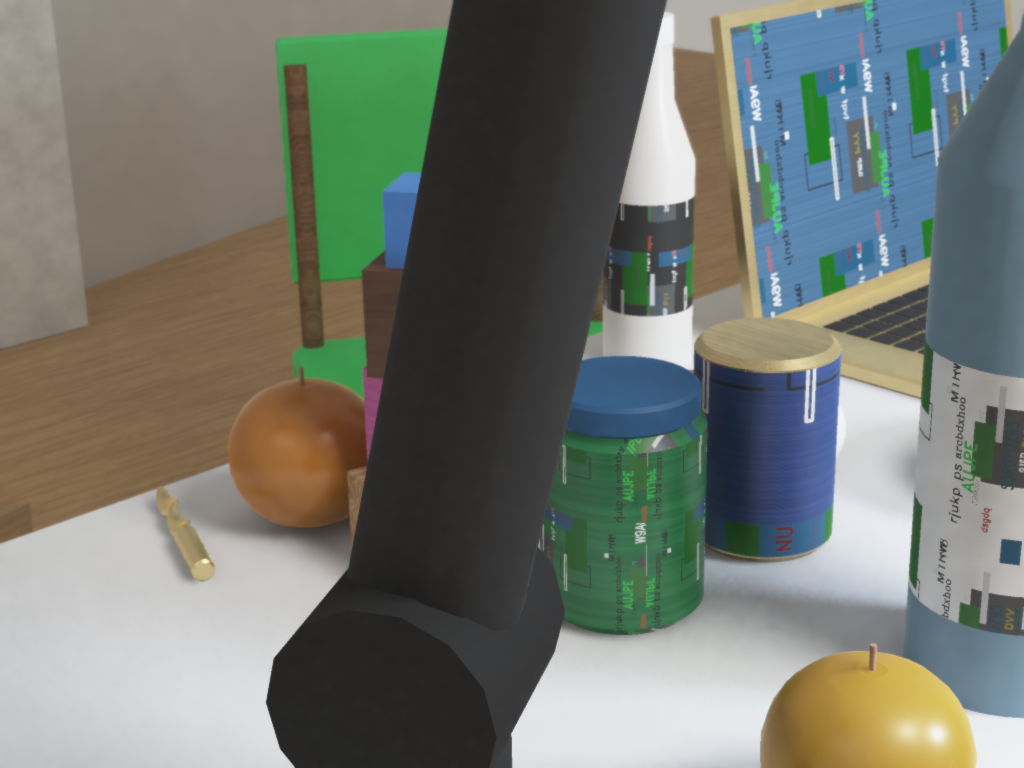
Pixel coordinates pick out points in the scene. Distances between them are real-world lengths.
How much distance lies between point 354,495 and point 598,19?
458mm

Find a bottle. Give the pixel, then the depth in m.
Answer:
[653,230], 1.095 m

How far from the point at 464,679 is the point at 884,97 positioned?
2.746ft

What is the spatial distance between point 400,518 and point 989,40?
37.85 inches

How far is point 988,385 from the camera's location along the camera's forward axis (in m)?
0.684

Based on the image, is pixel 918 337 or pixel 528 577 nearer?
pixel 528 577

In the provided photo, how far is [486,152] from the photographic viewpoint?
1.523ft

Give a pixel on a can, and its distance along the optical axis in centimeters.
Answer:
(769,436), 84.1 centimeters

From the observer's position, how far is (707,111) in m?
5.675

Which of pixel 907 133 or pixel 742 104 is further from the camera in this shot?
pixel 907 133

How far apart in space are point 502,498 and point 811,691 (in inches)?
7.09

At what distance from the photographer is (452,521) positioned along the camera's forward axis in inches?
20.02

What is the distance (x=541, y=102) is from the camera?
0.455 meters

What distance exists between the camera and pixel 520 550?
0.524 meters

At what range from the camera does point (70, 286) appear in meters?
3.652

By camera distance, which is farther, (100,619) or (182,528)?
(182,528)

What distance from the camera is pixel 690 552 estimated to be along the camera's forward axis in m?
0.797

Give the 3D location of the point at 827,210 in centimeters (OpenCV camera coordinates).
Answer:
(22.3, -12.3, 120.3)

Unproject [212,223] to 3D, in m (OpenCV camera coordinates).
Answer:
(-0.758, -0.406, 4.305)
